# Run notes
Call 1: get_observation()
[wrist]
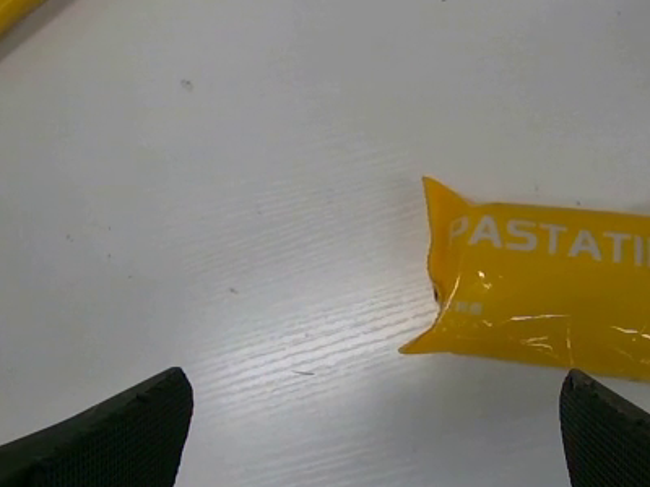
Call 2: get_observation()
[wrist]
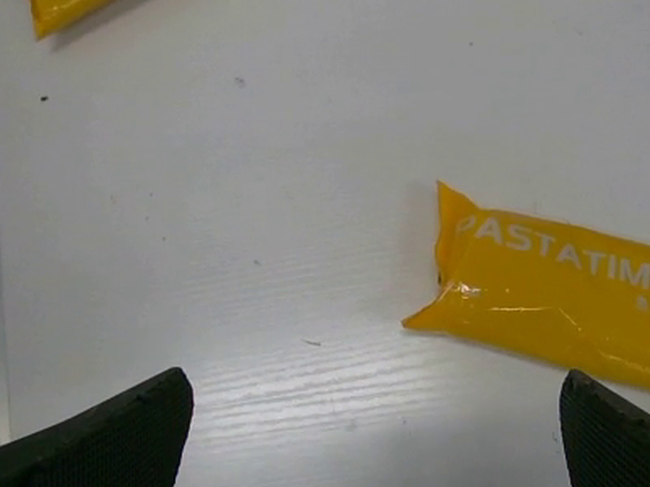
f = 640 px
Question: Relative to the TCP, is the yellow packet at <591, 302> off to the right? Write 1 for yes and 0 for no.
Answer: 1

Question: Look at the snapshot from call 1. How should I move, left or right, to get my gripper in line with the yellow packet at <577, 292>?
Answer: right

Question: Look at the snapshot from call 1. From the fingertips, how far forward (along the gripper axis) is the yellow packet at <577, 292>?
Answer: ~10.8 cm

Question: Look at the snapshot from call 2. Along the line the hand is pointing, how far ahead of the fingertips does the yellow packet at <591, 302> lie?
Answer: ~13.5 cm

